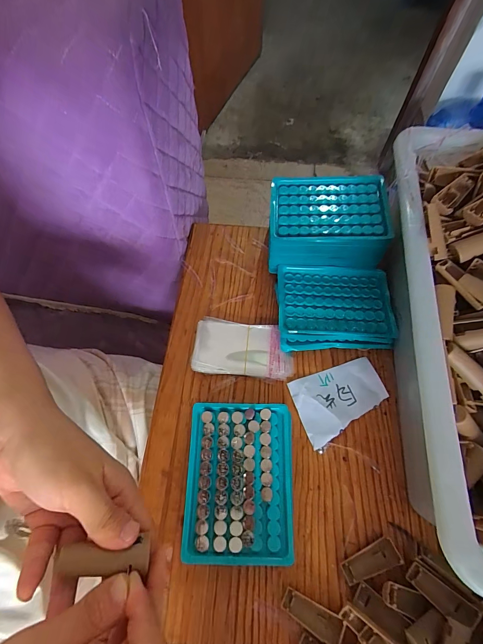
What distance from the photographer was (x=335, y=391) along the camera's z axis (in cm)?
33.5

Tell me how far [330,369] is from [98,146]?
32.1cm

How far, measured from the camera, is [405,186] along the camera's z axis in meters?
0.290

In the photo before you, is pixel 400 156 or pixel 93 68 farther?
pixel 400 156

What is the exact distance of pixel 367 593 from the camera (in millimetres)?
254

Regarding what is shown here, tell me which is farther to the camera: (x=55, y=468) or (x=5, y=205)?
(x=5, y=205)

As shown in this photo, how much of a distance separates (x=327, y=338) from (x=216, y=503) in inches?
7.92

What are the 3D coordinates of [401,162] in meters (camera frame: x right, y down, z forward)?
(0.156, -0.155, 0.301)

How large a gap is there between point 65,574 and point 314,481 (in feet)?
0.698

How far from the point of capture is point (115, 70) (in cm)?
23.9

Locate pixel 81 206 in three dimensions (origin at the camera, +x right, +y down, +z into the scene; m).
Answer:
(-0.174, -0.125, 0.333)

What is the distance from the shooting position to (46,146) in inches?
11.19

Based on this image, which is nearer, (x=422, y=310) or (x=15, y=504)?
(x=15, y=504)

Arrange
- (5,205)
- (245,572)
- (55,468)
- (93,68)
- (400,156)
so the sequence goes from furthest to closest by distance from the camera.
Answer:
(5,205) → (400,156) → (245,572) → (93,68) → (55,468)

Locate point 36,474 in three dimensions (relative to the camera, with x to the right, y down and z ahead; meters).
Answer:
(-0.118, 0.088, 0.176)

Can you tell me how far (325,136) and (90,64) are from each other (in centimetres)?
123.8

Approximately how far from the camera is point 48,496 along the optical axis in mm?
174

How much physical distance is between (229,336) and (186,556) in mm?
211

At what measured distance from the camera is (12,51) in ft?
0.801

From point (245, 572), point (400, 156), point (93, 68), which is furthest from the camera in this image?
point (400, 156)

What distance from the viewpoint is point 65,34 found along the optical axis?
23.2cm

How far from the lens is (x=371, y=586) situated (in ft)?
0.830

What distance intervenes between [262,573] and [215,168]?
1302 mm
